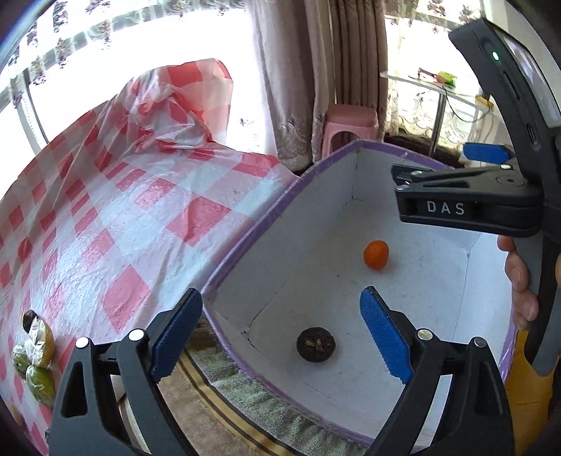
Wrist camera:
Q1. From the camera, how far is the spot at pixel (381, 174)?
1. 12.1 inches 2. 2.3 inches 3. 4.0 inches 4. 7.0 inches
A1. 1. 12.1 inches

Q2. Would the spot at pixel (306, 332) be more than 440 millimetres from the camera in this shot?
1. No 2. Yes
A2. 1. No

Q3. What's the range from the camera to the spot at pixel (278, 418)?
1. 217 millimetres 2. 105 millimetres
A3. 2. 105 millimetres

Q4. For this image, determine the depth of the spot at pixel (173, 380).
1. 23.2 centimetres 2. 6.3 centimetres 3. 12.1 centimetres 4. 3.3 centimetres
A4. 3. 12.1 centimetres

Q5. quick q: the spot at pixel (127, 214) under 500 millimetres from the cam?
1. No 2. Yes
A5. 2. Yes

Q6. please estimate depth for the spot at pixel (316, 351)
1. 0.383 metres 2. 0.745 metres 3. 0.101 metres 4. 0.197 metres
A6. 4. 0.197 metres

